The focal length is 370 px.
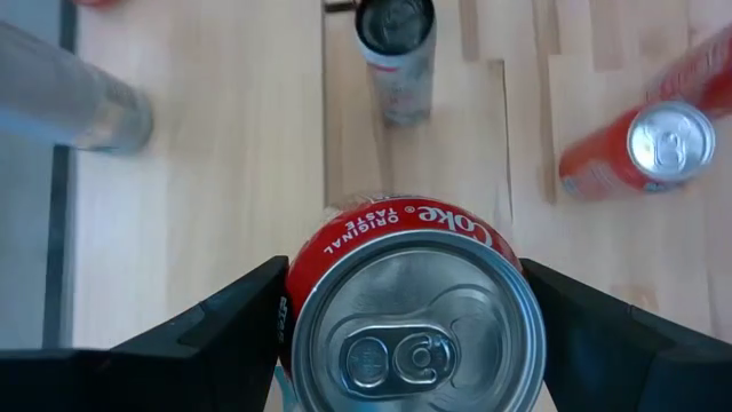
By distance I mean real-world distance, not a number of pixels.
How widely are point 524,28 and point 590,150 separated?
0.168 m

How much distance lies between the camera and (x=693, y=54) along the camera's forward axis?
0.300 meters

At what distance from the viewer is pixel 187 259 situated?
268 millimetres

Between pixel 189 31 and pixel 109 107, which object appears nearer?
pixel 109 107

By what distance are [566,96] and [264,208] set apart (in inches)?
12.61

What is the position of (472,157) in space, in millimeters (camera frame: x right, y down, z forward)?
(108, -54, 387)

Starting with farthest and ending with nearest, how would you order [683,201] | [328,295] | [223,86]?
[683,201] → [223,86] → [328,295]

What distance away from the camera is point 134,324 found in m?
0.271

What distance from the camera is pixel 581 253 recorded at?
0.366 m

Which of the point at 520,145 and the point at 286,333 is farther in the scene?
the point at 520,145

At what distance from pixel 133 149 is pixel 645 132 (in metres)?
0.367

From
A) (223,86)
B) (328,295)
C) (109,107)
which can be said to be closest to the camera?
(328,295)

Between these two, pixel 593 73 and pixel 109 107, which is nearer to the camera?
pixel 109 107

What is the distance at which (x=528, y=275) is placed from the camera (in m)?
0.094

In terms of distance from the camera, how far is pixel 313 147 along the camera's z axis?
26.0cm

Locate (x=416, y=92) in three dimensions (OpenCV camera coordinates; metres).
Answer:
(0.040, -0.099, 0.313)

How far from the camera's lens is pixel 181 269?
269 millimetres

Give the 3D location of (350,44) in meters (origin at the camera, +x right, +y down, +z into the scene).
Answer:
(-0.021, -0.185, 0.413)

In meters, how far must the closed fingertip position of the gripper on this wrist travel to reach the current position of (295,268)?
0.037

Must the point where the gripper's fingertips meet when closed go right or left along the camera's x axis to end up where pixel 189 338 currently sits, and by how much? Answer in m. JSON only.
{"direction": "left", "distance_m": 0.040}

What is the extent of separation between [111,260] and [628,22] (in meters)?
0.521

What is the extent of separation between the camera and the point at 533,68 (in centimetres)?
38.3

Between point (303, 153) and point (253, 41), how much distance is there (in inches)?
3.68

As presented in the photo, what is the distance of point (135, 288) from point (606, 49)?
482mm

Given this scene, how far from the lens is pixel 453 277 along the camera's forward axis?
0.077 m

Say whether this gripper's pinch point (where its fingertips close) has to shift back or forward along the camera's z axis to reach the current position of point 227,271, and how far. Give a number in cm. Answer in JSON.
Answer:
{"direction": "forward", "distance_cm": 15.4}

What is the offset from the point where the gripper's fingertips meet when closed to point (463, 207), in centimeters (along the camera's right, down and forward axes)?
(8.8, -2.1, 27.5)
